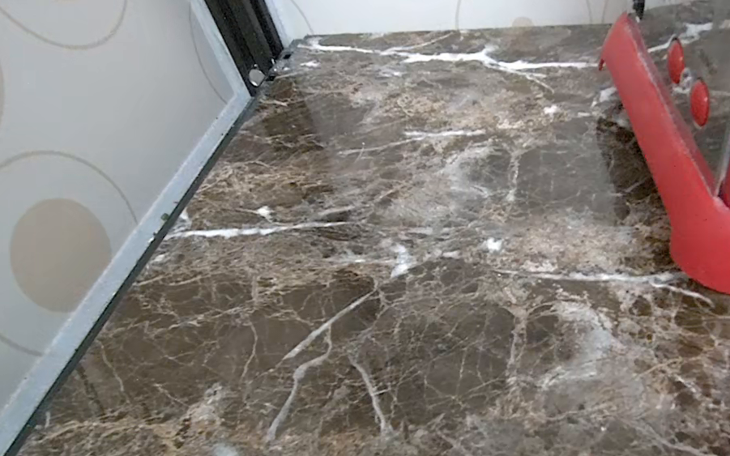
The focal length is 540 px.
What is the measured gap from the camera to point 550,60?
0.345 meters

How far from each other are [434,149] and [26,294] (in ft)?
0.723

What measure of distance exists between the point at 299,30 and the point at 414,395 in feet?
1.171

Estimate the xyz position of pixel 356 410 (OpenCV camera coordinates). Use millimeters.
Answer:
(-2, 65, 210)

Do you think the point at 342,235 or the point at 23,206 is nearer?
the point at 342,235

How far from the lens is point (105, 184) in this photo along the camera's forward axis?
15.18 inches

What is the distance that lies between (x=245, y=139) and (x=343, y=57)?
94 mm

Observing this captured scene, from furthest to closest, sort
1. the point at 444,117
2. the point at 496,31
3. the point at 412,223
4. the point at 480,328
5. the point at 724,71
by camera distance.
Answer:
the point at 496,31 > the point at 444,117 > the point at 412,223 > the point at 480,328 > the point at 724,71

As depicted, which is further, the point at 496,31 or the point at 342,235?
the point at 496,31

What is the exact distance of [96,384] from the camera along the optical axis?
0.259m

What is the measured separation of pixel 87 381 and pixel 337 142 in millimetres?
165

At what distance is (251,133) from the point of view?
0.370 meters

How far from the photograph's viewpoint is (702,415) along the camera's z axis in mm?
161

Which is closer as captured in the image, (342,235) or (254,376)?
(254,376)

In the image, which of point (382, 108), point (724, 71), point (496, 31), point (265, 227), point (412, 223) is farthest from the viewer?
point (496, 31)

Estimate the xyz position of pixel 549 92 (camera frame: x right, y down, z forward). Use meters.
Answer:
(0.111, -0.076, 0.320)

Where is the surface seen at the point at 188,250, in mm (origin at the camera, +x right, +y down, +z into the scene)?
(-81, 13, 305)

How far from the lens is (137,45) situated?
41.5cm

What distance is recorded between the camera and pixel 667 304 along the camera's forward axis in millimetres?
195

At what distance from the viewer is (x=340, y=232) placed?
0.928ft

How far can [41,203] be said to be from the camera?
13.70 inches

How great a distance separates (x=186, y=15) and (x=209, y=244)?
216 mm

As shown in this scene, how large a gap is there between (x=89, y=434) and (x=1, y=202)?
14.0 centimetres
